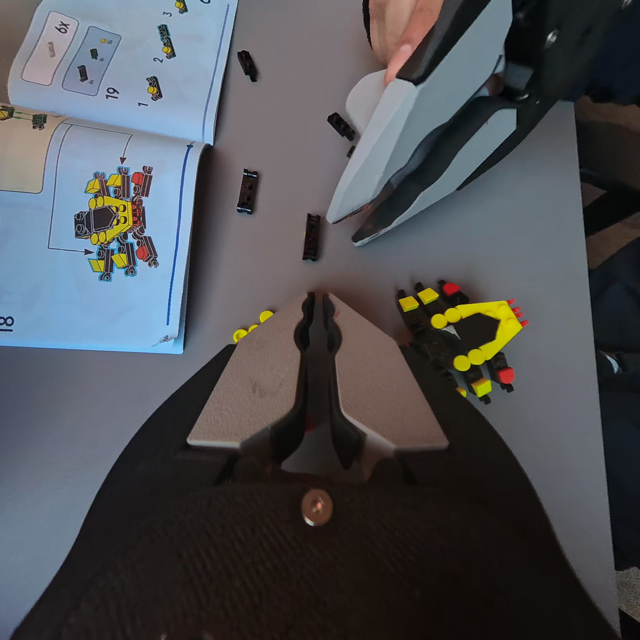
[request] From the camera, how far is the point at [480, 16]?
a) 0.179m b) 0.097m
[reply] b
[request] Which of these is closer to the viewer: the point at [471, 16] or the point at [584, 210]?
a) the point at [471, 16] b) the point at [584, 210]
[reply] a
[request] the point at [349, 389] further from lens than the point at [170, 344]
a) Yes b) No
[reply] b
[request] Looking at this photo, what's the depth of the point at [181, 278]?
a) 0.130m b) 0.208m
[reply] a
[request] At what distance from the camera does the point at [118, 351] appear?
a) 0.227m b) 0.130m
[reply] b
